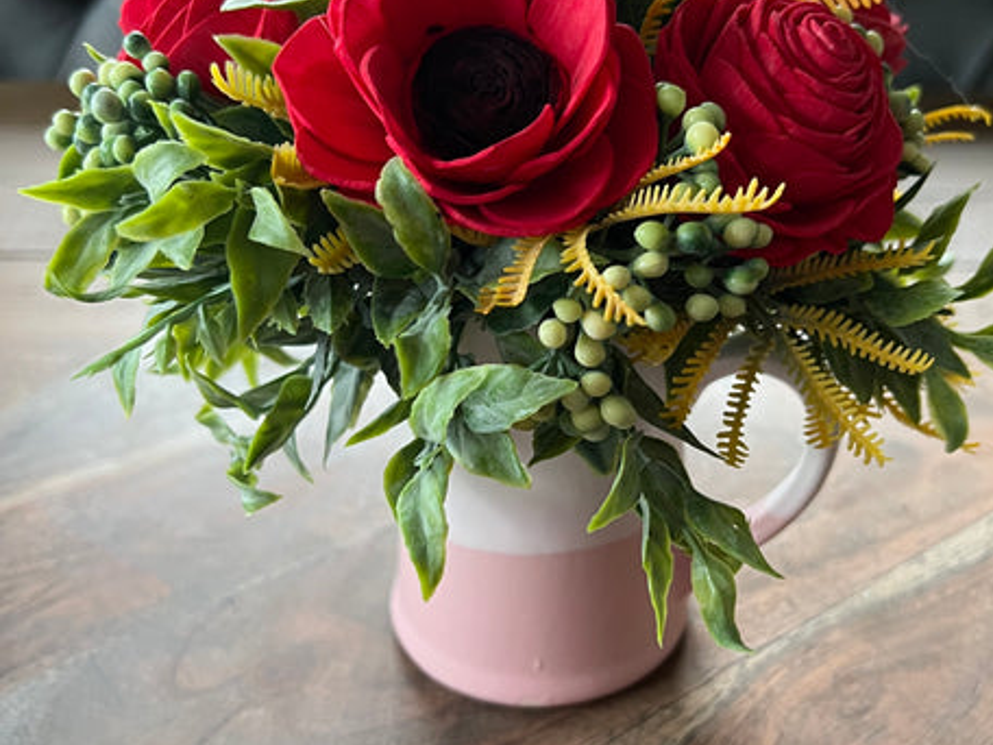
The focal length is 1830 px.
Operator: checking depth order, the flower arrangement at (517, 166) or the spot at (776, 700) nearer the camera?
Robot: The flower arrangement at (517, 166) is nearer.
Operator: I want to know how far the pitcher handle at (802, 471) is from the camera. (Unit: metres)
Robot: The camera is 0.595 metres from the pitcher handle at (802, 471).
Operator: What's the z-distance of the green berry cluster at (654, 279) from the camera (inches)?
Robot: It's about 19.9 inches away.
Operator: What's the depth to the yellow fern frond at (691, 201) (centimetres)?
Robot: 45.8 centimetres.
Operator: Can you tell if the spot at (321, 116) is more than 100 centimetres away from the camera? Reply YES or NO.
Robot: NO.
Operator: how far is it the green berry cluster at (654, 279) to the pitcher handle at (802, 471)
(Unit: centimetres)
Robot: Best guess: 11.9 centimetres.
